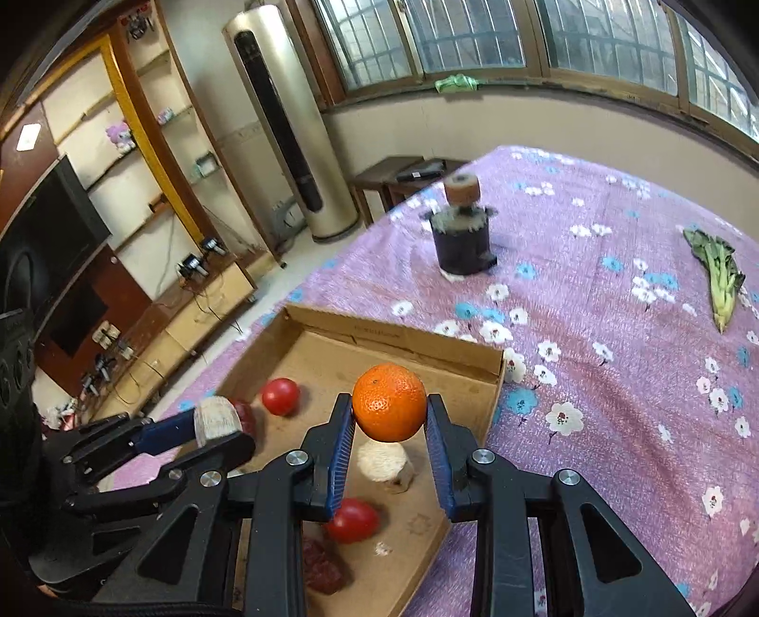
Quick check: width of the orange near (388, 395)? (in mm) about 29 mm
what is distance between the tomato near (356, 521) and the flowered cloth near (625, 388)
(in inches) about 7.8 in
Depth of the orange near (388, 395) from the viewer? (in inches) about 4.2 in
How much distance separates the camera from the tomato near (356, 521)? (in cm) about 13.9 cm
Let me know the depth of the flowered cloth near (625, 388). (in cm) about 15.1 cm
